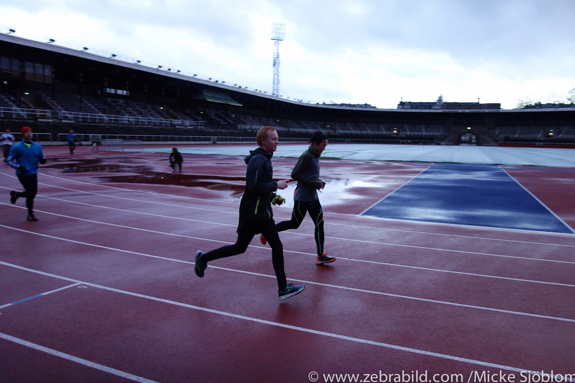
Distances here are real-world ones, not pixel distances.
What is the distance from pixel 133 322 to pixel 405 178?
16.2m

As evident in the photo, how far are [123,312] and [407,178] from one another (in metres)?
15.9

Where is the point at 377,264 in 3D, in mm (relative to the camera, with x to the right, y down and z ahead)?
(1428, 1150, 6137)

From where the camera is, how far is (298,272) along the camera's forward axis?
5.75 m

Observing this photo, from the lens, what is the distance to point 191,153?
33.8m

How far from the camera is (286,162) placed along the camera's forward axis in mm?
27547

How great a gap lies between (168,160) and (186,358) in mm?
24128

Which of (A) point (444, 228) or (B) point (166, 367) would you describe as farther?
(A) point (444, 228)

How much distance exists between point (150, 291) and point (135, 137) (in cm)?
4454

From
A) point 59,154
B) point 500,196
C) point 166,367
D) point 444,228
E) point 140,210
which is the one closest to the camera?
point 166,367

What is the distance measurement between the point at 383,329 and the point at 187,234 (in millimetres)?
4853

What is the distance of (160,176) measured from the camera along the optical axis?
1759cm

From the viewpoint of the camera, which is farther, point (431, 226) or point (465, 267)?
point (431, 226)

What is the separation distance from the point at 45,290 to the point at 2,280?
0.83 meters

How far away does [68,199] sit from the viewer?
11.5 meters

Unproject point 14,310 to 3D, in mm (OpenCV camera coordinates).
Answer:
(-3073, 1333, 4339)

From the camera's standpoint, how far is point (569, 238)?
7820 millimetres

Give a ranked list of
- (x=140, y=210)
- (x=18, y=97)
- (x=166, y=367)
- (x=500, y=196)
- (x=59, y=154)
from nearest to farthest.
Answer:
1. (x=166, y=367)
2. (x=140, y=210)
3. (x=500, y=196)
4. (x=59, y=154)
5. (x=18, y=97)

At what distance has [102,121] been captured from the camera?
145 feet

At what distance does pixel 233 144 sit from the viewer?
59196 mm

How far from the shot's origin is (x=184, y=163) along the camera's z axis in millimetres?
24404

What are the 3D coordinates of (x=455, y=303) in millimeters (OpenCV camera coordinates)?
(2045, 1361, 4717)

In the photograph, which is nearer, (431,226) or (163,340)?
(163,340)
